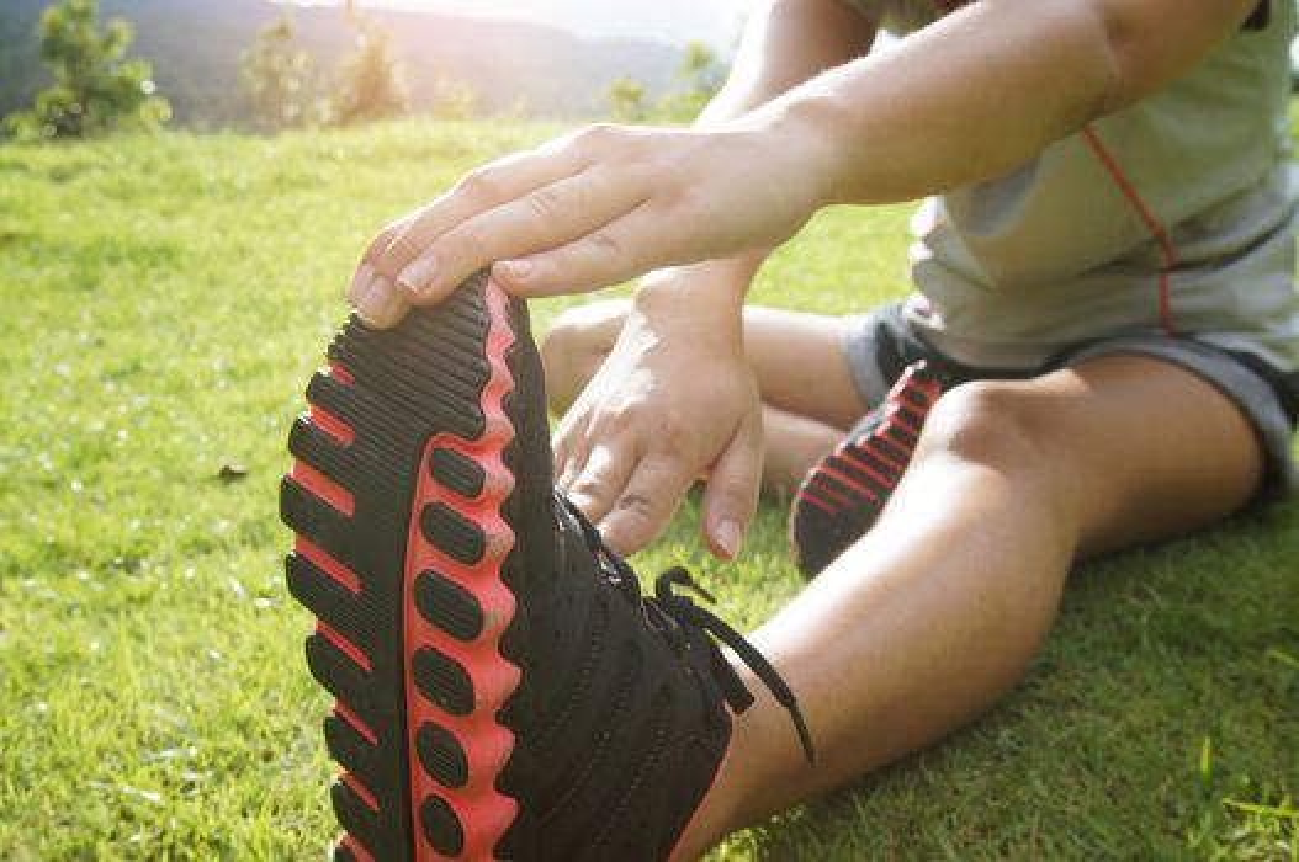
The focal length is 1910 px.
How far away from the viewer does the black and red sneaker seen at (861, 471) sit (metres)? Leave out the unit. 1.115
